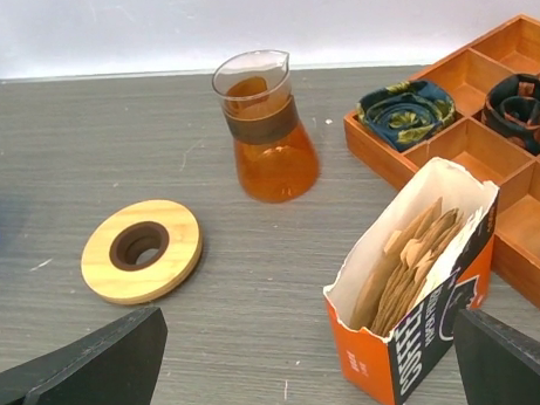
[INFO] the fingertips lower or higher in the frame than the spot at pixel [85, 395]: Higher.
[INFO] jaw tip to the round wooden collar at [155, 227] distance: 39.3 cm.
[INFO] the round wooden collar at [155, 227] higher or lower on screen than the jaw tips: Higher.
